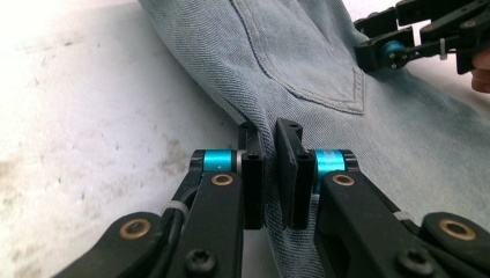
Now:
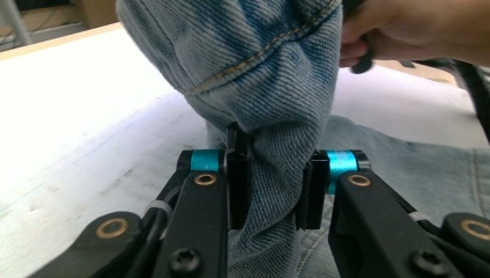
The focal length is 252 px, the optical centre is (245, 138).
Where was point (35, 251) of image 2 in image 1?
[92, 73]
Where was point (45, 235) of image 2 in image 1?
[102, 66]
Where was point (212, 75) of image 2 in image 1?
moved
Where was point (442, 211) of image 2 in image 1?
[483, 192]
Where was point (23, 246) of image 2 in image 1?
[85, 66]
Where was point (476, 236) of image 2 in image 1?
on the gripper
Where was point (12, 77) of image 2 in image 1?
out of view
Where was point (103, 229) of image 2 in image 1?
on the gripper
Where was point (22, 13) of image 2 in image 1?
out of view
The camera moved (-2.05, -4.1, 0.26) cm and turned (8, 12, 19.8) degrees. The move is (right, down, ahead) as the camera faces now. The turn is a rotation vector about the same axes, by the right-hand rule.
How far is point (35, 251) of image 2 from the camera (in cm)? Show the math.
In image 1: (92, 73)
Lens distortion: small
Without the rotation = (92, 73) rotated by (-8, -12, -19.8) degrees = (2, 175)
Shift in y = 175 − 251 = -76 px
Pixels from centre = 175 − 138 = 37 px
Depth = (focal length × move down − pixels from centre × move ahead) / shift = (252 × (-4.1) − 37 × 0.26) / (-76) = (-1033.2 − 9.62) / (-76) = -1042.82 / (-76) = 13.7 cm
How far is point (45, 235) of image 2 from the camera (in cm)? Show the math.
In image 1: (102, 66)
Lens distortion: small
Without the rotation = (102, 66) rotated by (-8, -12, -19.8) degrees = (13, 163)
Shift in y = 163 − 235 = -72 px
Pixels from centre = 163 − 138 = 25 px
Depth = (focal length × move down − pixels from centre × move ahead) / shift = (252 × (-4.1) − 25 × 0.26) / (-72) = (-1033.2 − 6.5) / (-72) = -1039.7 / (-72) = 14.4 cm
